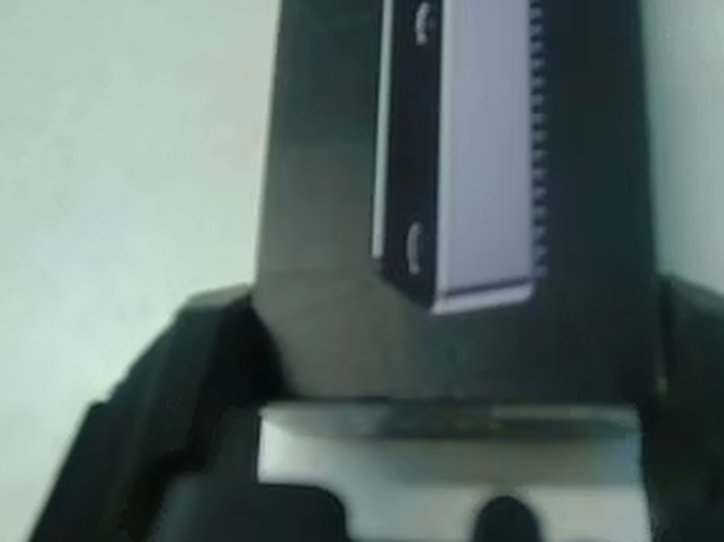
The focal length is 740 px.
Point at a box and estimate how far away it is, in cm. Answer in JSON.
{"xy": [457, 278], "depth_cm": 10.2}
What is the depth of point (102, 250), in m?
0.139
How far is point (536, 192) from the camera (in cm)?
10.4
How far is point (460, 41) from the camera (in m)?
0.112
